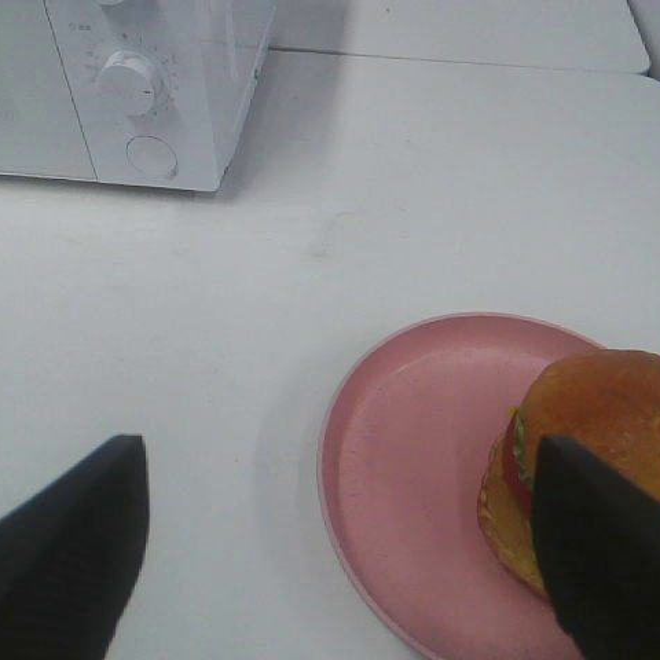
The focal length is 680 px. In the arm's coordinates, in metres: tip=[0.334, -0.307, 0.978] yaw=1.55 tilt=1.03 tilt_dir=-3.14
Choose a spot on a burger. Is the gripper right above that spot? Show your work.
Burger: at (626, 459)
Spot straight below the gripper: below the picture
Error right in the picture ≈ 0.113 m
Error up in the picture ≈ 0.073 m
Picture right, in the arm's axes = (cos(yaw), sin(yaw)) = (cos(1.55), sin(1.55)) = (0.021, 1.000)
Picture up, in the arm's axes = (-sin(yaw), cos(yaw)) = (-1.000, 0.021)
Move = error right × picture right + error up × picture up = 0.113 × (0.021, 1.000) + 0.073 × (-1.000, 0.021) = (-0.071, 0.115) m
New position = tip + move = (0.334, -0.307) + (-0.071, 0.115) = (0.263, -0.192) m
Distance to move = √((-0.071)² + 0.115²) = 0.135 m
Lined up (within 0.02 m)? 0.135 ≥ 0.02, so no
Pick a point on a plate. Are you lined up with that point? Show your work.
Plate: at (413, 481)
Spot straight below the gripper: below the picture
Error right in the picture ≈ 0.036 m
Error up in the picture ≈ 0.105 m
Picture right, in the arm's axes = (cos(yaw), sin(yaw)) = (cos(1.55), sin(1.55)) = (0.021, 1.000)
Picture up, in the arm's axes = (-sin(yaw), cos(yaw)) = (-1.000, 0.021)
Move = error right × picture right + error up × picture up = 0.036 × (0.021, 1.000) + 0.105 × (-1.000, 0.021) = (-0.104, 0.038) m
New position = tip + move = (0.334, -0.307) + (-0.104, 0.038) = (0.230, -0.269) m
Distance to move = √((-0.104)² + 0.038²) = 0.111 m
Lined up (within 0.02 m)? 0.111 ≥ 0.02, so no
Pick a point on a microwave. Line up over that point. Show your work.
Microwave: at (83, 83)
Spot straight below the gripper: below the picture
Error right in the picture ≈ -0.172 m
Error up in the picture ≈ 0.348 m
Picture right, in the arm's axes = (cos(yaw), sin(yaw)) = (cos(1.55), sin(1.55)) = (0.021, 1.000)
Picture up, in the arm's axes = (-sin(yaw), cos(yaw)) = (-1.000, 0.021)
Move = error right × picture right + error up × picture up = -0.172 × (0.021, 1.000) + 0.348 × (-1.000, 0.021) = (-0.352, -0.165) m
New position = tip + move = (0.334, -0.307) + (-0.352, -0.165) = (-0.018, -0.472) m
Distance to move = √((-0.352)² + (-0.165)²) = 0.389 m
Lined up already (within 0.02 m)? 0.389 ≥ 0.02, so no
